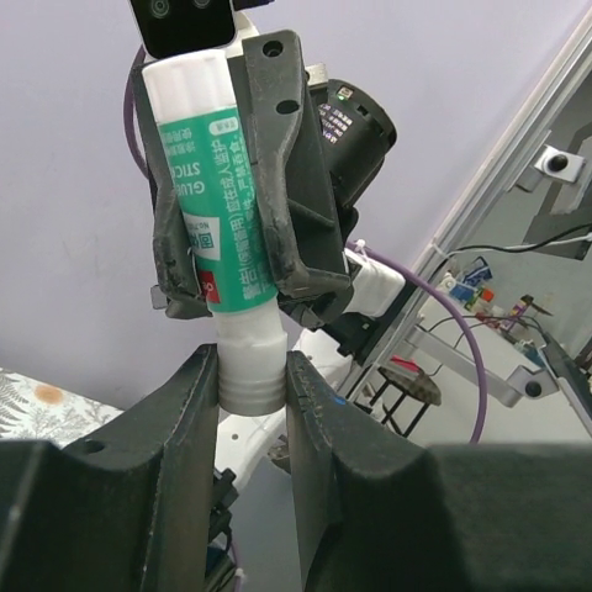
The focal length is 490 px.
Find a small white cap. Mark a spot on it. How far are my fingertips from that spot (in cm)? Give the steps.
Where the fingertips would meet: pixel (252, 359), depth ≈ 14.9 cm
Small white cap: pixel (188, 85), depth ≈ 10.5 cm
Ahead = object depth - fingertip depth = 10.5 - 14.9 = -4.4 cm
Right of the fingertips ≈ -1.4 cm
Down from the fingertips ≈ -6.5 cm
Straight-line distance = √(ahead² + right² + down²) = √((-4.4)² + (-1.4)² + (-6.5)²) = 8.0 cm
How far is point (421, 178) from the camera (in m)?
0.726
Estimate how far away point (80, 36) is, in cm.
57.8
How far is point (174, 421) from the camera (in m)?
0.088
